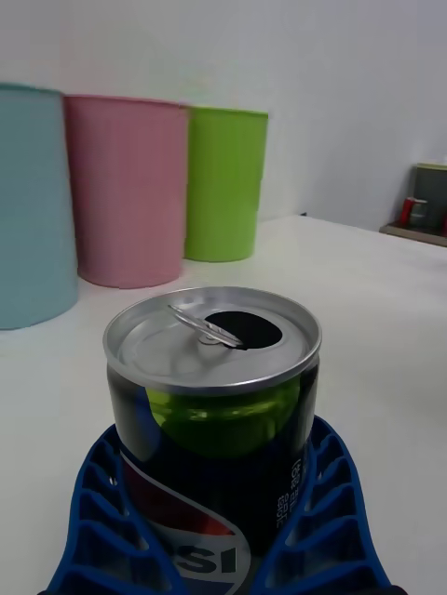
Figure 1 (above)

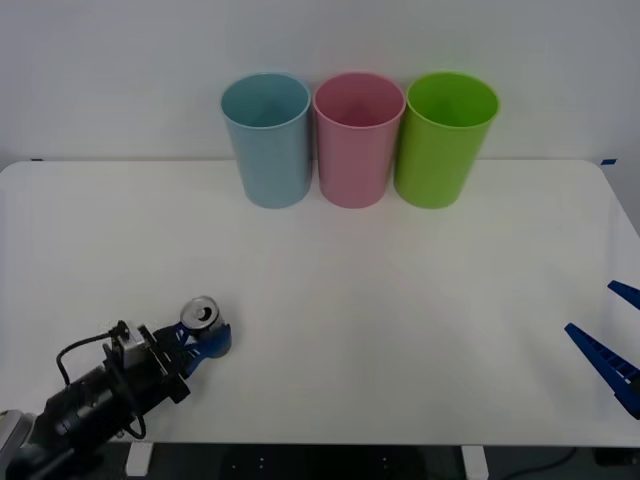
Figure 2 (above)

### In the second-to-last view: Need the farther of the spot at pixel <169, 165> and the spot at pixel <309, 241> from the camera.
The spot at pixel <309, 241>.

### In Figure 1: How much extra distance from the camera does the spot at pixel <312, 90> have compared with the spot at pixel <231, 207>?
27.7 cm more distance.

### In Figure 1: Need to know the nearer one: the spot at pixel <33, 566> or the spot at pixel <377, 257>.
The spot at pixel <33, 566> is closest.

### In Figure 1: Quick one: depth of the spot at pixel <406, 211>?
Looks like 149.7 cm.

